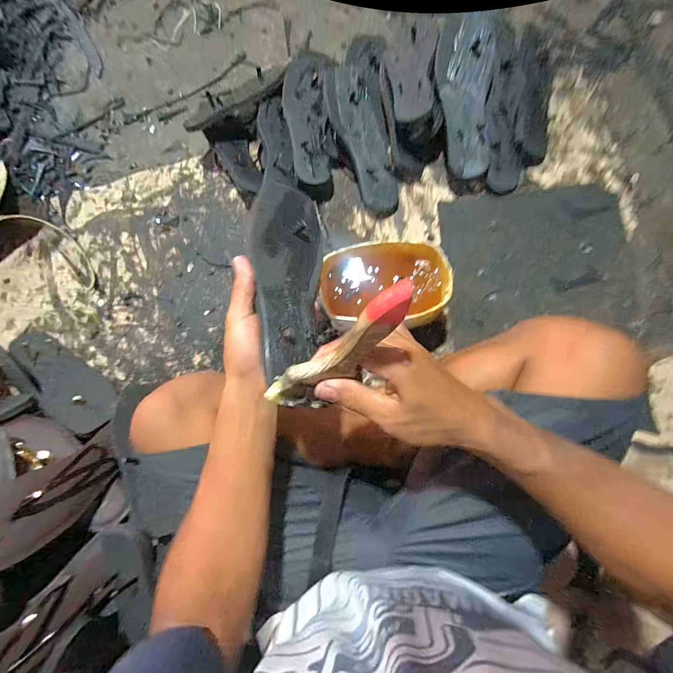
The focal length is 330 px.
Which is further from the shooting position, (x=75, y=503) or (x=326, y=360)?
(x=75, y=503)

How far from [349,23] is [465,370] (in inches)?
29.73

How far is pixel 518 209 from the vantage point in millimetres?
578

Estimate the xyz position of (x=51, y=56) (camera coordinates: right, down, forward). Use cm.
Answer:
(-66.4, -65.3, 76.9)

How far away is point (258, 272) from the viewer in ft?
1.112

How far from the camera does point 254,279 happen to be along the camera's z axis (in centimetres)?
33.0

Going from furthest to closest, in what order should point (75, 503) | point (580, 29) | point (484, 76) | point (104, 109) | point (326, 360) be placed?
point (104, 109)
point (580, 29)
point (484, 76)
point (75, 503)
point (326, 360)

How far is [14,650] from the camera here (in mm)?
387

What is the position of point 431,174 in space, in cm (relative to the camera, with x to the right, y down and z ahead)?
(17.7, -30.2, 61.6)

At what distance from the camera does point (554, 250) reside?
55.8 cm

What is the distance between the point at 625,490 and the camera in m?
0.248

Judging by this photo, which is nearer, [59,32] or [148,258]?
[148,258]

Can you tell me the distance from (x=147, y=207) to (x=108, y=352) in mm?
305

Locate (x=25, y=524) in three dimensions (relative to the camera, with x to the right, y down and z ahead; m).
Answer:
(-0.391, 0.236, 0.414)

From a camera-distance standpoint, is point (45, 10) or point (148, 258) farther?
point (45, 10)

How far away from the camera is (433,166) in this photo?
0.614m

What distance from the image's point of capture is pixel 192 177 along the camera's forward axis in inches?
26.92

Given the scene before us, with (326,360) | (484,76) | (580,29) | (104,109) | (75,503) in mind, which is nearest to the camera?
(326,360)

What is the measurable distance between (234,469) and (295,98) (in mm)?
631

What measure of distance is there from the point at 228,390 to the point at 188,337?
1.200 feet

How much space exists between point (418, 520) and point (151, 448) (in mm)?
331

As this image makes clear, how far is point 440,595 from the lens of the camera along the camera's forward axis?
28.8 cm

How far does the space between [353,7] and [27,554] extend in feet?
3.540
